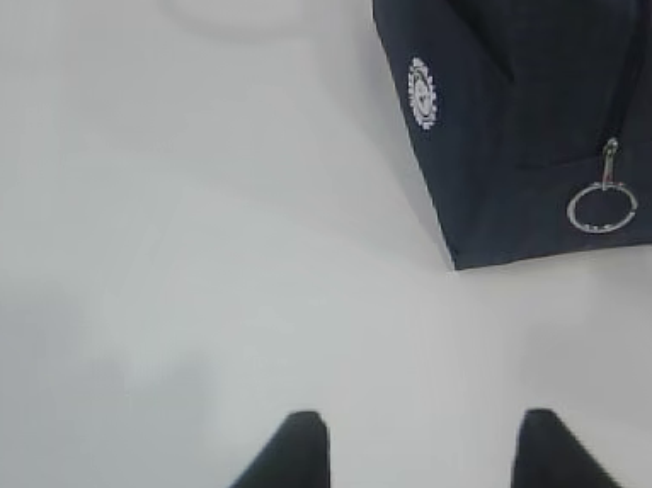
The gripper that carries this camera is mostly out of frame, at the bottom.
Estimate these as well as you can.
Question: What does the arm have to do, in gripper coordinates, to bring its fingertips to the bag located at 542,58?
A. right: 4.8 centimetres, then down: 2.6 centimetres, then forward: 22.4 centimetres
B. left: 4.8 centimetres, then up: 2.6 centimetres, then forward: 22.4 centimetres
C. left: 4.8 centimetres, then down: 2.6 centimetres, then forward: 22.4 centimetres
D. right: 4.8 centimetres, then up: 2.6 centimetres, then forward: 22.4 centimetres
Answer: D.

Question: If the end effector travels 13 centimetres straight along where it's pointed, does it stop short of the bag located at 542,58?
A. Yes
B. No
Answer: A.

